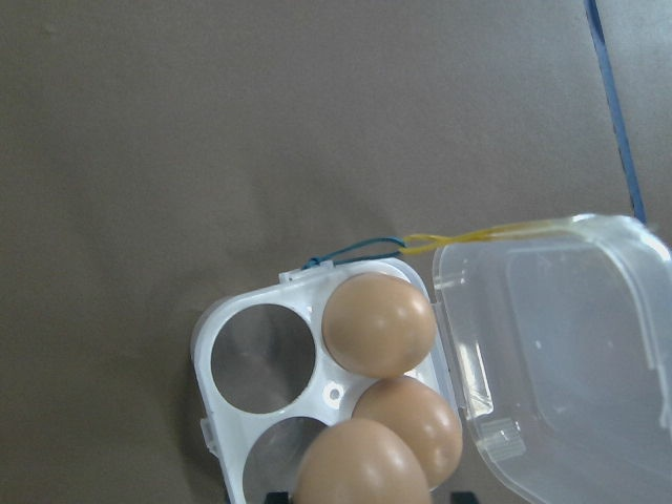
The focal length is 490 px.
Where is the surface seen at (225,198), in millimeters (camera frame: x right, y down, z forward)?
(-51, -26, 224)

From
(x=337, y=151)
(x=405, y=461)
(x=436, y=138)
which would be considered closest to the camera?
(x=405, y=461)

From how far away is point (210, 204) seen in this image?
222 millimetres

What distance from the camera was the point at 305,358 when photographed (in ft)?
0.740

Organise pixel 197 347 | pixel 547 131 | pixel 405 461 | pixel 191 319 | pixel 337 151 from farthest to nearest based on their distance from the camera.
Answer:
pixel 547 131 → pixel 337 151 → pixel 191 319 → pixel 197 347 → pixel 405 461

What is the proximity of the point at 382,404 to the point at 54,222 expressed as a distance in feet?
0.501

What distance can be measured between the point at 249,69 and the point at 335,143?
0.176ft

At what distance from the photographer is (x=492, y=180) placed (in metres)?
0.285

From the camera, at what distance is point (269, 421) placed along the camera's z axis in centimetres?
19.4

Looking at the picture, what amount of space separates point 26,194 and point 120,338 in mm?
68

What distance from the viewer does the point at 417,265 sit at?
10.21 inches

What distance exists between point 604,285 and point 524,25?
0.639ft

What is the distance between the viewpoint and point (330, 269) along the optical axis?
0.674 ft

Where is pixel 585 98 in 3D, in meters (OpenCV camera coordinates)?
(0.162, -0.102, 0.318)

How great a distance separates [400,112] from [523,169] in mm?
88

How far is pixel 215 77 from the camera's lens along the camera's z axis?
0.225 m

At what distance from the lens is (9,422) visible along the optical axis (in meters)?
0.187

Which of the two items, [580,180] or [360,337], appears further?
[580,180]

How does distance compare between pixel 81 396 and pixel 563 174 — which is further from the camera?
pixel 563 174

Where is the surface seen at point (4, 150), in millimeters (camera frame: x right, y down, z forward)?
(-131, -41, 191)

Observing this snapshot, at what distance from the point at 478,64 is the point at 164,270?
8.25 inches

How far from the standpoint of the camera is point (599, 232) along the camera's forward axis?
136mm

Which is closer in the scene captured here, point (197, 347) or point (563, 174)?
point (197, 347)
